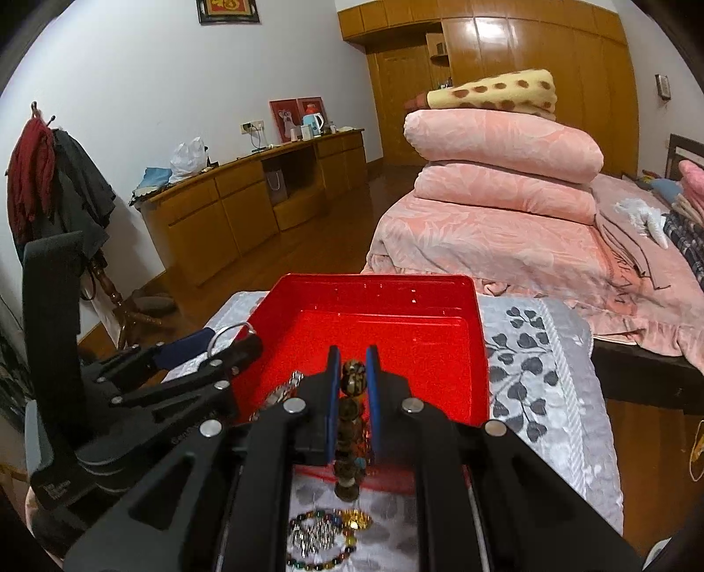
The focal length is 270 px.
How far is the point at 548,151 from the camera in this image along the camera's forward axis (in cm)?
53.2

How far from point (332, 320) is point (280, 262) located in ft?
4.318

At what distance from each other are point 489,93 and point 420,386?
83.0 centimetres

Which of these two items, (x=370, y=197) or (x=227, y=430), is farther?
(x=370, y=197)

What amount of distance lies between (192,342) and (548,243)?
2.482 ft

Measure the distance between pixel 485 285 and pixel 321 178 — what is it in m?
1.859

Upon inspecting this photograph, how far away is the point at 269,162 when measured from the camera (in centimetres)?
179.3

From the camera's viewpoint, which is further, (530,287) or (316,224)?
(316,224)

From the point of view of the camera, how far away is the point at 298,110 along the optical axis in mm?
2246

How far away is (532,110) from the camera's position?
557mm

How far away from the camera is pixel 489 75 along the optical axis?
1.940m

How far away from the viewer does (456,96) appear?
0.643m

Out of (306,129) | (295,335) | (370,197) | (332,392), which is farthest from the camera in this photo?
(370,197)

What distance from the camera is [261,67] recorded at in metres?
1.730

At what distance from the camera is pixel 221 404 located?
10.1cm

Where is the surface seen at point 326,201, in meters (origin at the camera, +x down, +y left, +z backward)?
(-0.736, 0.226, -2.195)

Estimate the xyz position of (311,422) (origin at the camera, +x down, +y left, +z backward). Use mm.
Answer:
(41, 13, -75)

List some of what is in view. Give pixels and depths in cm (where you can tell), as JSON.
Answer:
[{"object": "coat rack", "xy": [44, 176]}, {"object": "cloth", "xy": [537, 374], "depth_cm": 23.5}, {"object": "red tray", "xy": [374, 282], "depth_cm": 33.4}, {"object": "brown beaded bracelet", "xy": [354, 379]}]
